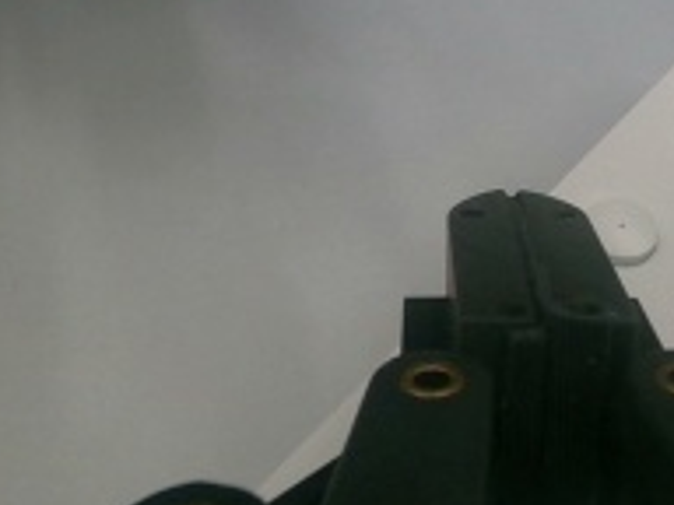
Operator: Please estimate how far the switch button @ x=630, y=229 lies from the point at x=163, y=215. Use a full sentence.
Robot: Taking depth into account, the switch button @ x=630, y=229 and the point at x=163, y=215 are 11.5 cm apart.
Operator: what depth is the switch button @ x=630, y=229 at
Use a full sentence.
Robot: The camera sees the switch button @ x=630, y=229 at a depth of 14.4 cm.
Operator: dist the point at x=465, y=254 to the point at x=300, y=250? Use a full sentence.
Robot: The point at x=300, y=250 lies at a distance from the point at x=465, y=254 of about 10.7 cm.
